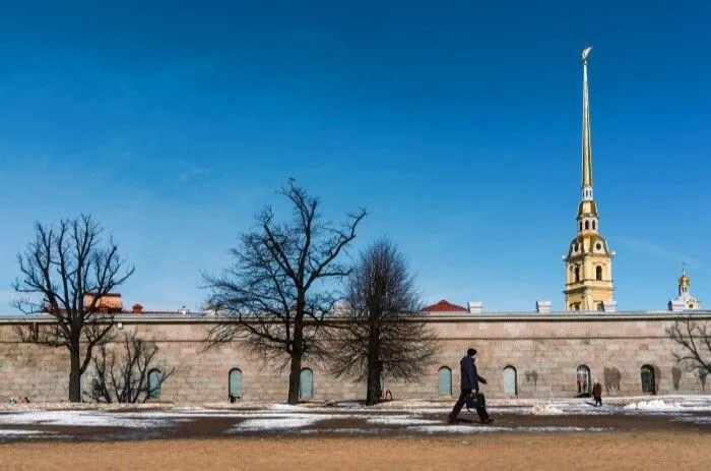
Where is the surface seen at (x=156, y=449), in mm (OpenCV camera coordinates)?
(-3444, 3699, 14219)

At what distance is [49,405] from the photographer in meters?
34.6

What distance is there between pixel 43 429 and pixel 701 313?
39.3 m

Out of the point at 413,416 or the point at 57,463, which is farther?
the point at 413,416

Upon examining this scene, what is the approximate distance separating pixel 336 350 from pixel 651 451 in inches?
1304

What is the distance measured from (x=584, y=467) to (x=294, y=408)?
22798 millimetres

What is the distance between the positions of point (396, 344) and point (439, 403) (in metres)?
4.74

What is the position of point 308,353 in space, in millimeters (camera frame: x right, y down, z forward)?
(-2475, 6175, 42969)

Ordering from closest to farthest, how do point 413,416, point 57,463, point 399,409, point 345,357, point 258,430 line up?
point 57,463 → point 258,430 → point 413,416 → point 399,409 → point 345,357

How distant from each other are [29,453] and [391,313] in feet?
91.8

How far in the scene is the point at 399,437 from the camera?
53.4ft

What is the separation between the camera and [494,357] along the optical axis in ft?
157

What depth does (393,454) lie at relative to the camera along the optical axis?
12969 millimetres

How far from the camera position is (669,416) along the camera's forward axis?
24.6 metres

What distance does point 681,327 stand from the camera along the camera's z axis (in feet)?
156

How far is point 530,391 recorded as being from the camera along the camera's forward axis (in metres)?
47.2

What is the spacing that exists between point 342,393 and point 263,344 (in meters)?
9.59

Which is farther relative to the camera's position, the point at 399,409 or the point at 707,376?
the point at 707,376

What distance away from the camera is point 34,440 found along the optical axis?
53.7 ft

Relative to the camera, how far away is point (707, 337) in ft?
155

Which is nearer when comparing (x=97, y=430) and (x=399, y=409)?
(x=97, y=430)

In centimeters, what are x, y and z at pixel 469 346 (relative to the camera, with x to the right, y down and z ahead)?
(671, 650, 4812)

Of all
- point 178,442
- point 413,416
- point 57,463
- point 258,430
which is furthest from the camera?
point 413,416
